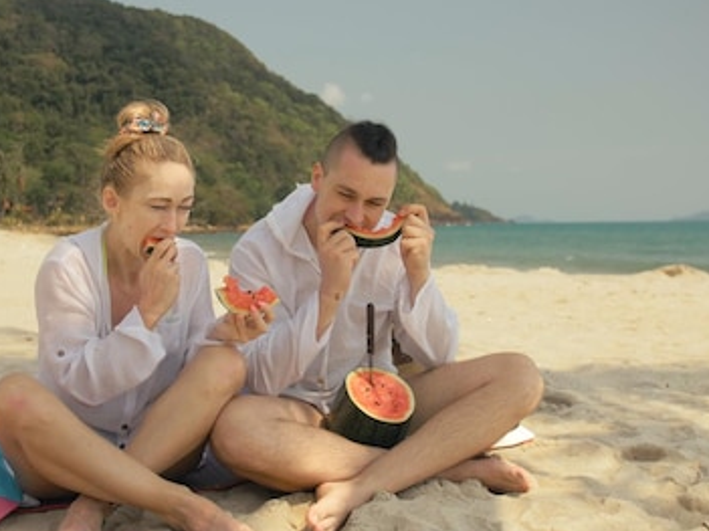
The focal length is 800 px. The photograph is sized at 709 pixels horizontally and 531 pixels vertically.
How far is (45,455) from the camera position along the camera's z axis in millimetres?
2781

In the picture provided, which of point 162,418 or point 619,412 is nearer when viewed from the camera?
point 162,418

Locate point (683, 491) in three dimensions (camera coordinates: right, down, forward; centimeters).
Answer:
(131, 90, 333)

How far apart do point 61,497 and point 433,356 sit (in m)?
1.69

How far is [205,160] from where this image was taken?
76.1m

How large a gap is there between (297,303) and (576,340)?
16.4 feet

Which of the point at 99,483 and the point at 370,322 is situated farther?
the point at 370,322

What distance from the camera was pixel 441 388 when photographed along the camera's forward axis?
11.7ft

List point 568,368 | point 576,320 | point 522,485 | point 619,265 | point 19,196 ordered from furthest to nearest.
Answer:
1. point 19,196
2. point 619,265
3. point 576,320
4. point 568,368
5. point 522,485

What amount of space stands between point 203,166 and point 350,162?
73016 millimetres

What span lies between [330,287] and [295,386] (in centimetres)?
57

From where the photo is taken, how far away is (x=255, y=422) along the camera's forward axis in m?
3.08

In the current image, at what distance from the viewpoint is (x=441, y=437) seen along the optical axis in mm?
3300

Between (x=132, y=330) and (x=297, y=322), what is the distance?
67 cm

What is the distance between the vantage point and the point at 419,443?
10.7 feet

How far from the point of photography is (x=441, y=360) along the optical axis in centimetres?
368

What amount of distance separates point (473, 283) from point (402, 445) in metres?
12.1

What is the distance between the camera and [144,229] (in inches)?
122

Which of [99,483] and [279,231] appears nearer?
[99,483]

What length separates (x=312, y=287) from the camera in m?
3.59

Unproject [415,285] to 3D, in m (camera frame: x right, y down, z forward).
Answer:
(0.26, 0.09, 3.48)

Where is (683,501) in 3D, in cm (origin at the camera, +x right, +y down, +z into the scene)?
(128, 92, 326)

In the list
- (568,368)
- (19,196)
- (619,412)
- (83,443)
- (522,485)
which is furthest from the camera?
(19,196)
